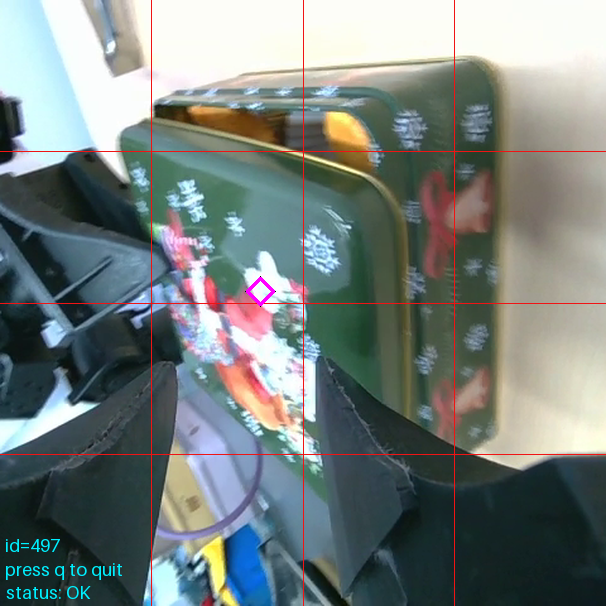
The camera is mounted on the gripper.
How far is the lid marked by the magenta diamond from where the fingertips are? 4.9 cm
